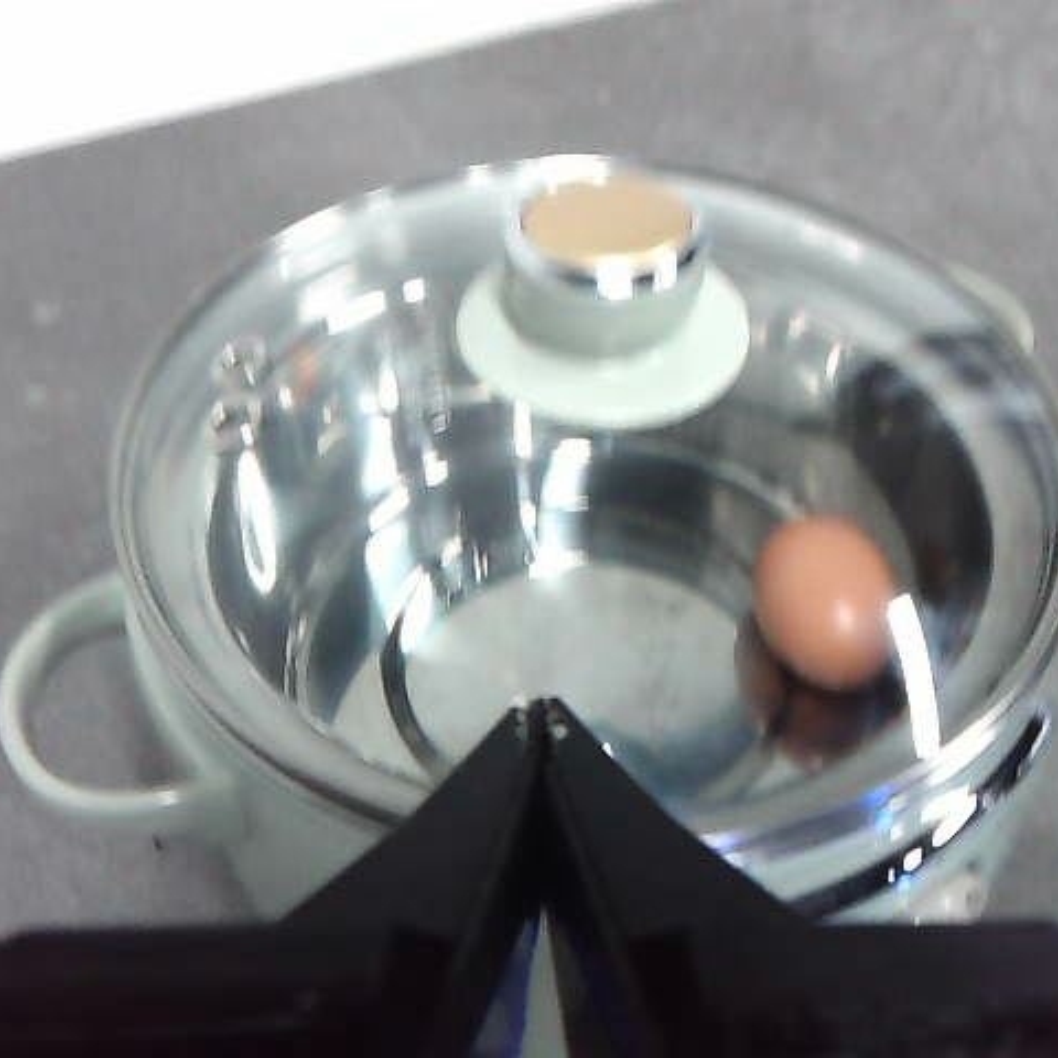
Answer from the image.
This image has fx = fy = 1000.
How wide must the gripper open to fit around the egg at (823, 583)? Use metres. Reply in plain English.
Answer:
The egg at (823, 583) is roughly 0.040 metres across.
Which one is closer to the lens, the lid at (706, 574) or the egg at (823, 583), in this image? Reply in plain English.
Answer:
Looking at the lid at (706, 574) and the egg at (823, 583), what sits nearer the lens is the egg.
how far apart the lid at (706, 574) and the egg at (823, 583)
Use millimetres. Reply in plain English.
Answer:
The direct distance between the lid at (706, 574) and the egg at (823, 583) works out to 70 millimetres.
